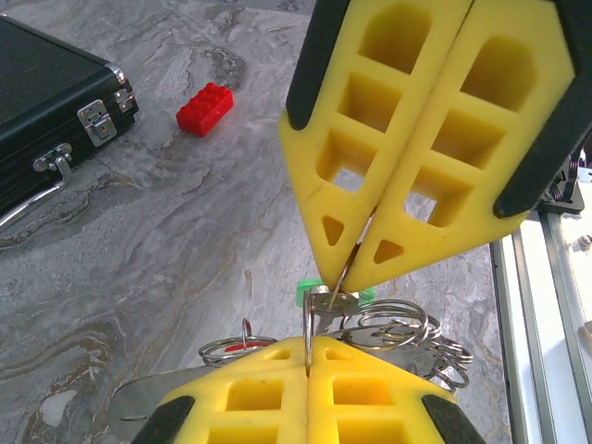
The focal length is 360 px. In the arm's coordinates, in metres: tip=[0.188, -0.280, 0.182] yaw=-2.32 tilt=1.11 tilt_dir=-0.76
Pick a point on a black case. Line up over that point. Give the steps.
Black case: at (46, 139)
Where the gripper would land: below the image
Error right in the image: about -0.219 m
Error up in the image: about 0.217 m
Image right, in the arm's axes = (cos(yaw), sin(yaw)) = (cos(-2.32), sin(-2.32)) = (-0.681, -0.732)
Image up, in the arm's axes = (-sin(yaw), cos(yaw)) = (0.732, -0.681)
Move = error right * image right + error up * image up = -0.219 * (-0.681, -0.732) + 0.217 * (0.732, -0.681) = (0.308, 0.013) m
Goal = tip + move = (0.188, -0.280) + (0.308, 0.013) = (0.496, -0.267) m
Distance to move = sqrt(0.308^2 + 0.013^2) = 0.308 m
Lined up before moving (within 0.02 m)? 0.308 >= 0.02, so no
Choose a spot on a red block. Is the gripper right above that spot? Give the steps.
Red block: at (204, 108)
Where the gripper would land: below the image
Error right in the image: about -0.102 m
Error up in the image: about 0.302 m
Image right, in the arm's axes = (cos(yaw), sin(yaw)) = (cos(-2.32), sin(-2.32)) = (-0.681, -0.732)
Image up, in the arm's axes = (-sin(yaw), cos(yaw)) = (0.732, -0.681)
Move = error right * image right + error up * image up = -0.102 * (-0.681, -0.732) + 0.302 * (0.732, -0.681) = (0.291, -0.131) m
Goal = tip + move = (0.188, -0.280) + (0.291, -0.131) = (0.479, -0.411) m
Distance to move = sqrt(0.291^2 + (-0.131)^2) = 0.319 m
Lined up (within 0.02 m)? 0.319 >= 0.02, so no
